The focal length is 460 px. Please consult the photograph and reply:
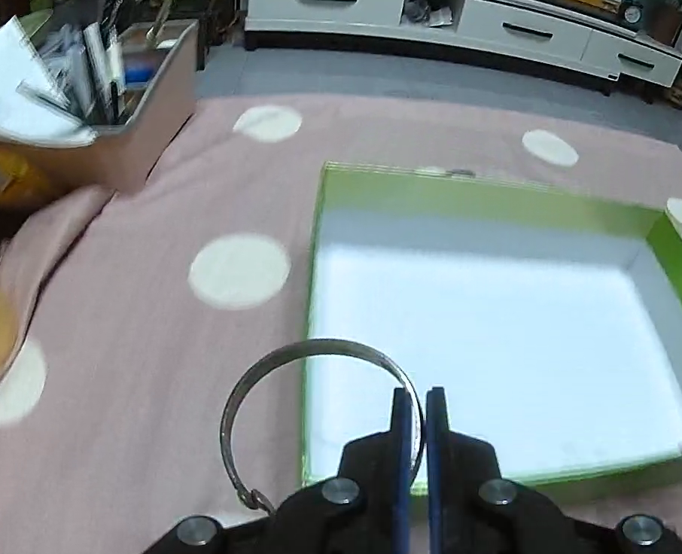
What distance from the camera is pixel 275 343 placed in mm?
287

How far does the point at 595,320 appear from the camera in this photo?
313 millimetres

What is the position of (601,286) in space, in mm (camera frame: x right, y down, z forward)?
(213, 7, 338)

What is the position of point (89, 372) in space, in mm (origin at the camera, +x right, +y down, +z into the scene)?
(-161, 58, 259)

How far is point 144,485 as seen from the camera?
0.217 metres

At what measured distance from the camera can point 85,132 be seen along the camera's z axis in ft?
1.044

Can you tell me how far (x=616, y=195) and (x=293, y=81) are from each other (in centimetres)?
130.9

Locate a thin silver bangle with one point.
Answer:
(320, 408)

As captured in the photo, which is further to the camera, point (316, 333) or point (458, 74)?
point (458, 74)

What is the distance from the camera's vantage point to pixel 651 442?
24.2 centimetres

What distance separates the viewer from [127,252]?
1.077ft

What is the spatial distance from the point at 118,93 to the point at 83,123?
41mm

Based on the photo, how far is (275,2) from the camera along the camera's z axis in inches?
59.73

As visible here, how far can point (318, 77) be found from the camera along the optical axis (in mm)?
1551

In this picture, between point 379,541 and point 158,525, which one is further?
point 158,525

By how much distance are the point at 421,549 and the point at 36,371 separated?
257 mm

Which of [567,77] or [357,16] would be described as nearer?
[357,16]

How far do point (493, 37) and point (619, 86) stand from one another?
85.9 centimetres
